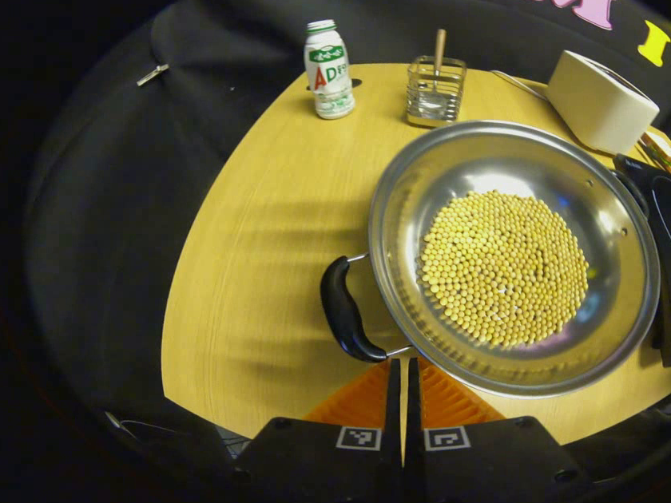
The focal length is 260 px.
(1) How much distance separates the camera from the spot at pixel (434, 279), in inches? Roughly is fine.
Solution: 8 inches, roughly.
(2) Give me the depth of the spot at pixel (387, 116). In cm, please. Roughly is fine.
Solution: It's roughly 35 centimeters from the lens.
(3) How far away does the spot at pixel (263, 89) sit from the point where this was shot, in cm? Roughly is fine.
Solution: I'd say 60 centimeters.
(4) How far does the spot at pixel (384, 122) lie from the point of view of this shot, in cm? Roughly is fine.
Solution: About 34 centimeters from the camera.
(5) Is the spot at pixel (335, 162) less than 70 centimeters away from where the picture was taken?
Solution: Yes.
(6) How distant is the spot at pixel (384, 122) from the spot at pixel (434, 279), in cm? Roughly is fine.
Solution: Best guess: 29 centimeters.
